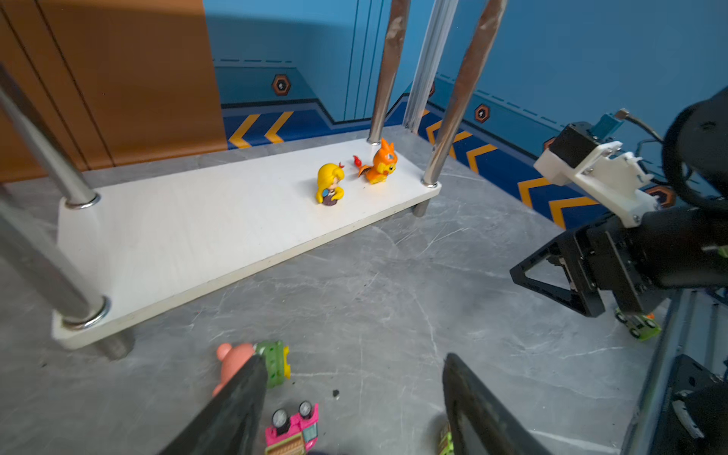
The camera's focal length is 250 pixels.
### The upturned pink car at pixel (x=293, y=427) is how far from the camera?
Around 0.219m.

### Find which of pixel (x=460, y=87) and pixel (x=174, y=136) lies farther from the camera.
Pixel (x=174, y=136) is more distant.

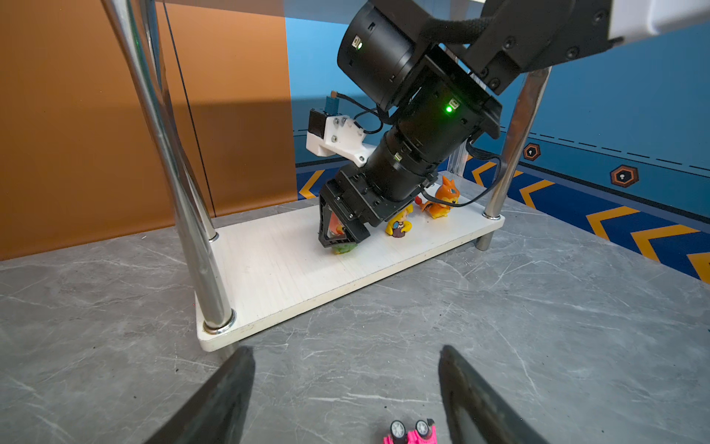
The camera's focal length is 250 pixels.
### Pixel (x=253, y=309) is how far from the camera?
Around 0.270m.

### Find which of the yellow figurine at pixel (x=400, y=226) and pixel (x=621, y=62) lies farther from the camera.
Pixel (x=621, y=62) is more distant.

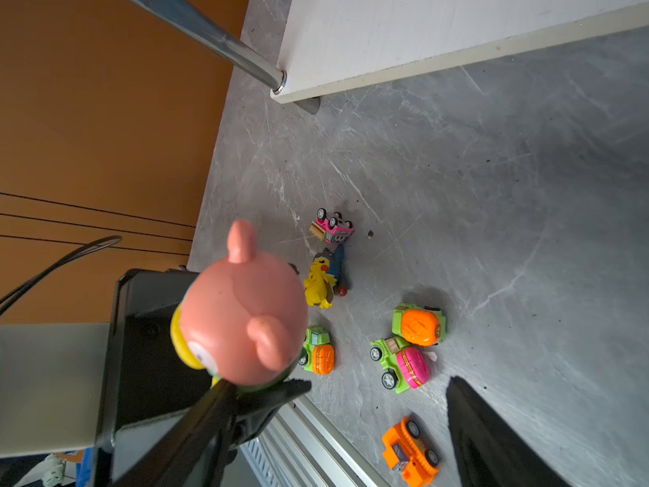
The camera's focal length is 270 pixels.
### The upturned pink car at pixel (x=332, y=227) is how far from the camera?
Around 0.317m.

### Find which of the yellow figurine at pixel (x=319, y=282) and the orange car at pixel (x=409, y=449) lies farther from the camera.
The yellow figurine is more distant.

